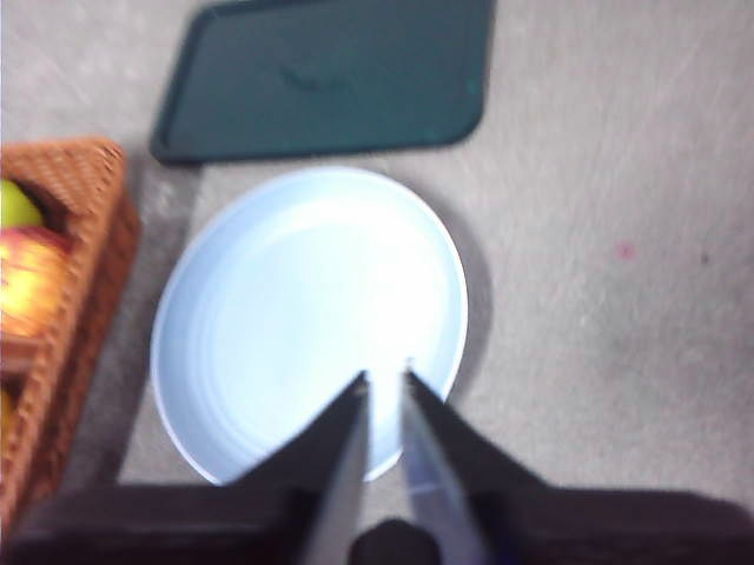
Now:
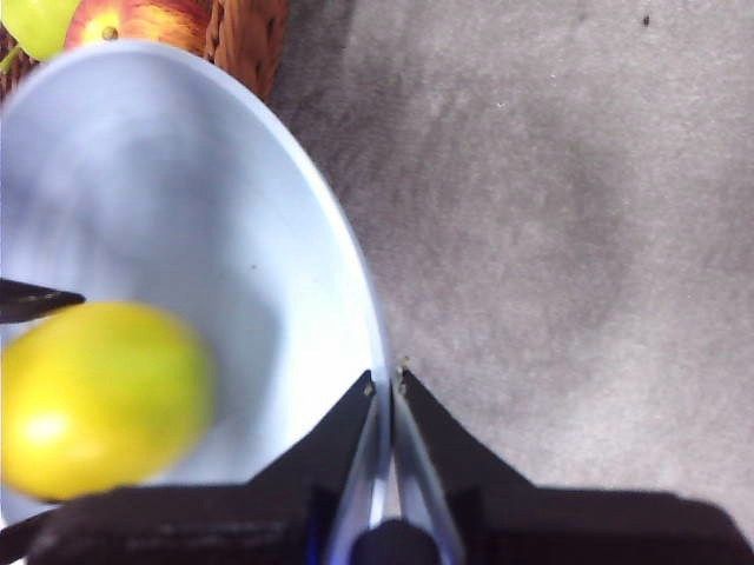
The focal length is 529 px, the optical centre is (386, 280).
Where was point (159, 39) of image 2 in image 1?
[34, 262]
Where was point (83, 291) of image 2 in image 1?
out of view
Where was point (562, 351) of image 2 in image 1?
hidden
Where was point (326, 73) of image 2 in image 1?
[164, 280]
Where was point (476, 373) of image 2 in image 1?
hidden
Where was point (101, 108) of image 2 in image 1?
out of view
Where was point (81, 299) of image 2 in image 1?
out of view
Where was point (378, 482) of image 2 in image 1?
moved
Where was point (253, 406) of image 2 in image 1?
hidden
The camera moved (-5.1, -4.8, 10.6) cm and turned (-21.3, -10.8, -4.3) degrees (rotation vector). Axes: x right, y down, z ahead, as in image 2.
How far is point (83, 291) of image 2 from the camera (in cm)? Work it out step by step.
Match in image 1: out of view, so can't triangulate
Estimated depth ≈ 19.6 cm
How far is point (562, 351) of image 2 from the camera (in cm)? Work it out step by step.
Match in image 1: hidden, so can't triangulate
Estimated depth ≈ 21.6 cm
